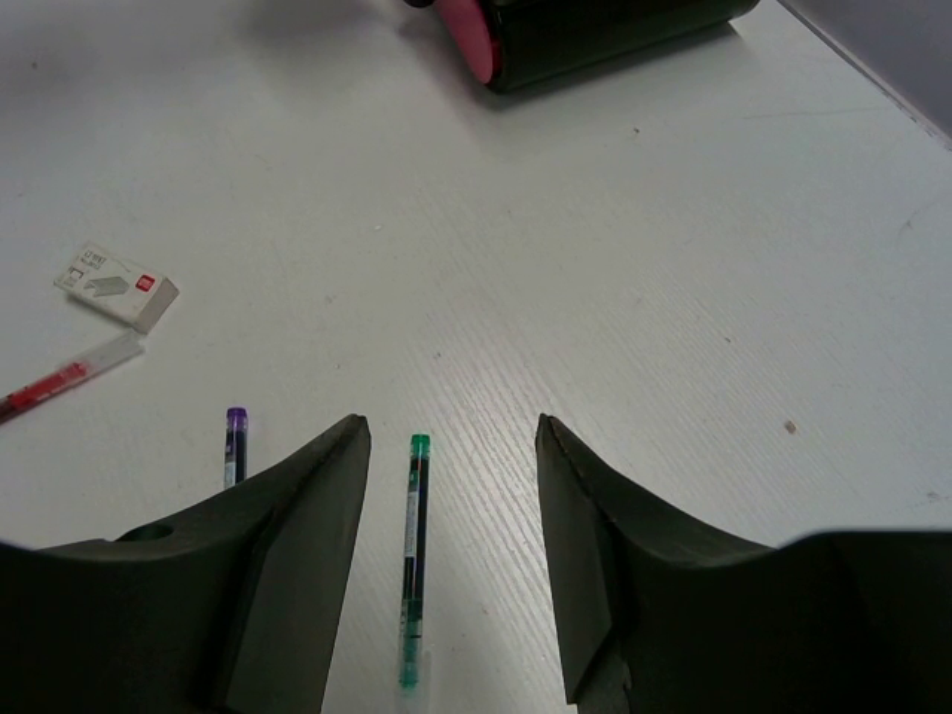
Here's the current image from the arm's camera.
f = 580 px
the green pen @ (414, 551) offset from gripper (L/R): 2.3 cm to the left
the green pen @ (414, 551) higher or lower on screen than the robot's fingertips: lower
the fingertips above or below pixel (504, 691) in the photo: above
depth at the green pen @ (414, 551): 27.3 cm
